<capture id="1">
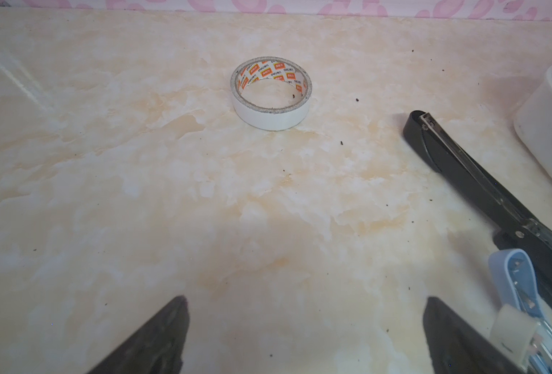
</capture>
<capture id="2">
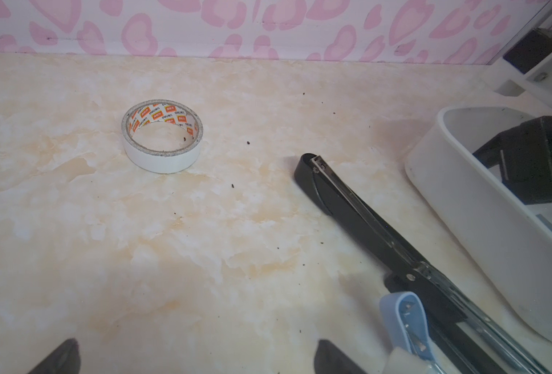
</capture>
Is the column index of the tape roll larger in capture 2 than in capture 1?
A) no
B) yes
A)
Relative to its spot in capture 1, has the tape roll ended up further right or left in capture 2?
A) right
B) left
B)
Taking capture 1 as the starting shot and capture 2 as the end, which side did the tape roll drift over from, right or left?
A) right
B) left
A)
